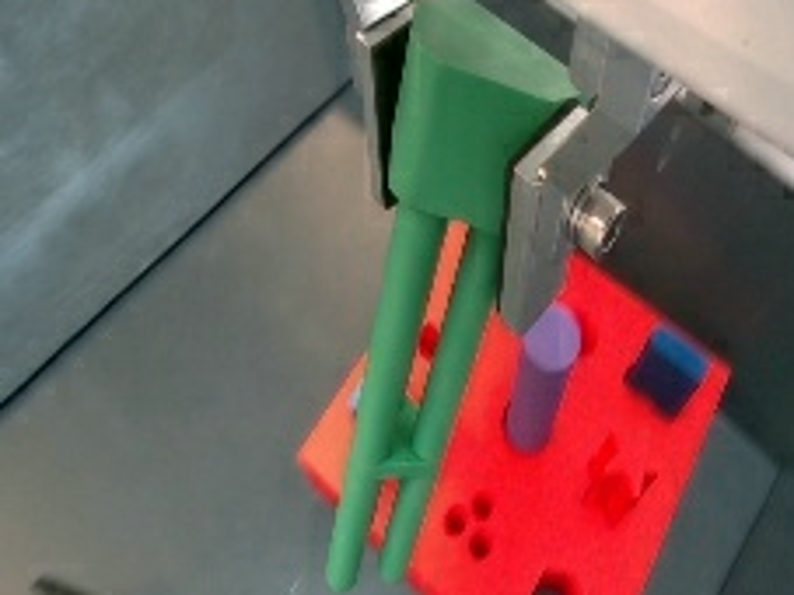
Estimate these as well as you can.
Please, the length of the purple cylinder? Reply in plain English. Around 98 mm, longest side.
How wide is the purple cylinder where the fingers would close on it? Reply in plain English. Looks like 27 mm.
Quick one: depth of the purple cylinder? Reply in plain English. About 305 mm.
